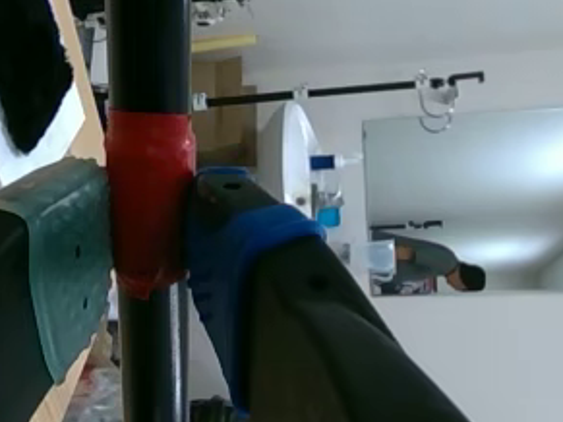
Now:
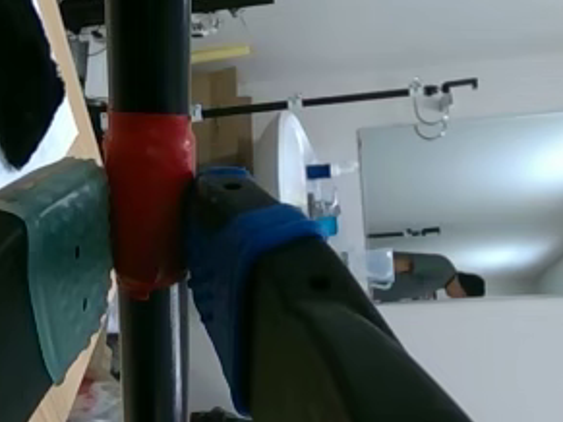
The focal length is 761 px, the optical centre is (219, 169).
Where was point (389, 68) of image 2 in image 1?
[394, 60]
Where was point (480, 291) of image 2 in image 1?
[481, 284]
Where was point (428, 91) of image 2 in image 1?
[434, 84]
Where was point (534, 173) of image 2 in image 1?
[538, 168]
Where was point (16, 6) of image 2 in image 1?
out of view
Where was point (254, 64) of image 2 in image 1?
[260, 54]
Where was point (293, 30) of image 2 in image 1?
[299, 19]
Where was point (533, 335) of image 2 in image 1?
[533, 330]
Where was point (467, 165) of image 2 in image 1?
[471, 159]
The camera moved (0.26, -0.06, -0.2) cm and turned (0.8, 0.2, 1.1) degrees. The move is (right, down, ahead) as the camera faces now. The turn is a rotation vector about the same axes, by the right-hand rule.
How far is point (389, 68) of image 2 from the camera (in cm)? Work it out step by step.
In image 1: (394, 60)
Lens distortion: small
Corrected for the turn = (394, 60) rotated by (-0.8, -0.2, -1.1) degrees = (389, 68)
Shift in x = 389 - 389 = 0 px, too small to triangulate
Depth by eye ≈ 276.0 cm
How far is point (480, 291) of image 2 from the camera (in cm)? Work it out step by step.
In image 1: (481, 284)
Lens distortion: small
Corrected for the turn = (481, 284) rotated by (-0.8, -0.2, -1.1) degrees = (481, 290)
Shift in x = 481 - 480 = 1 px, too small to triangulate
Depth by eye ≈ 258.7 cm
